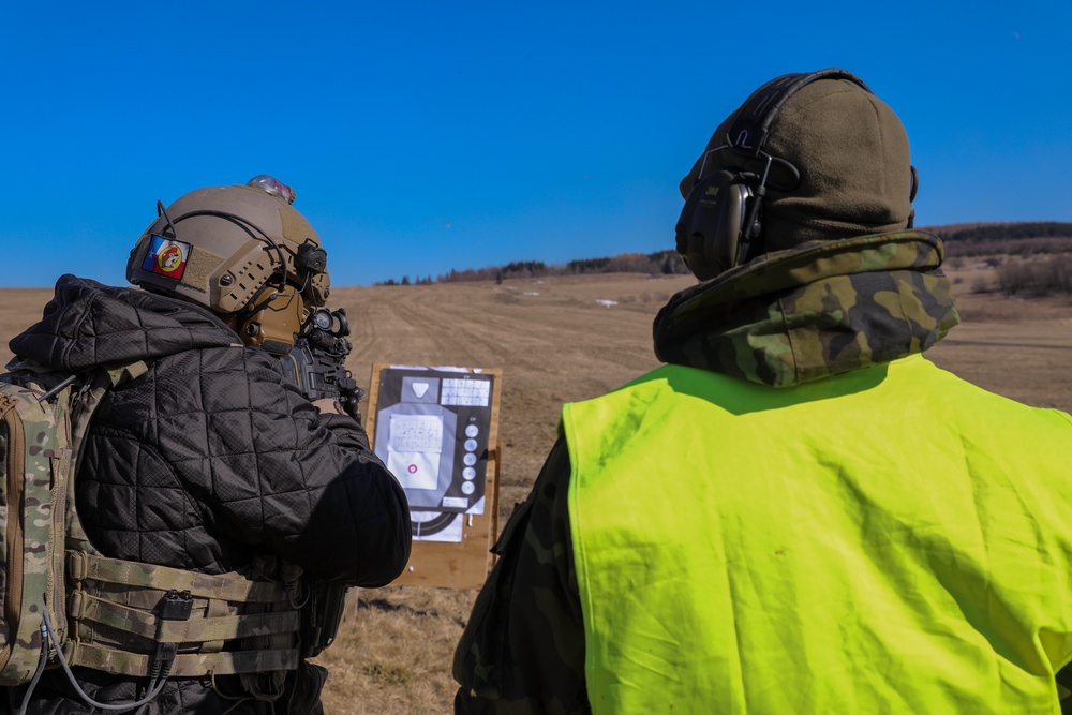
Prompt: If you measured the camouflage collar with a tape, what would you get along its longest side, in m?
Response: It measures roughly 0.27 m.

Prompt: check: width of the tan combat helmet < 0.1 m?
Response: No

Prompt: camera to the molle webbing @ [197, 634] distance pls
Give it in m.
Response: 1.38 m from the camera.

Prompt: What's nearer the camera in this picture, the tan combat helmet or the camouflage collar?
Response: It's the camouflage collar.

